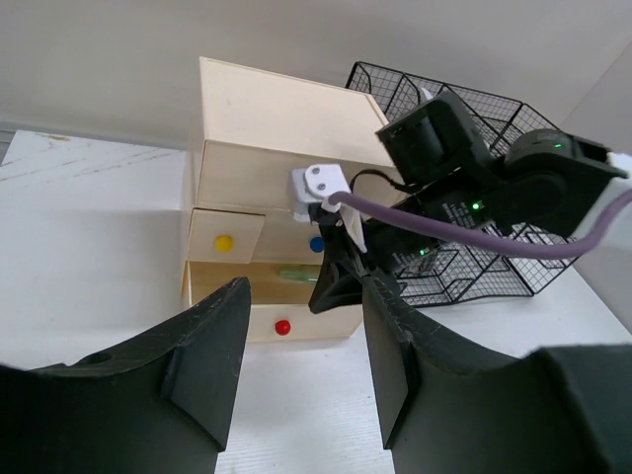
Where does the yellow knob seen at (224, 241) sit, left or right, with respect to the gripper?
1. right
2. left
2
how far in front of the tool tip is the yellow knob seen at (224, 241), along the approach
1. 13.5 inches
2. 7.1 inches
2
